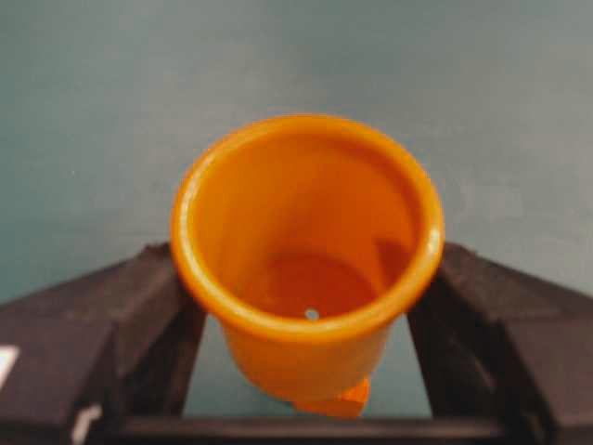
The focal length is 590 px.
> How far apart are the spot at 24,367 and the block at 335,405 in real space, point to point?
My estimate is 14.0 cm.
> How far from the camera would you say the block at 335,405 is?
The depth is 19.6 cm.
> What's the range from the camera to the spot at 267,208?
It's roughly 14.6 cm from the lens.
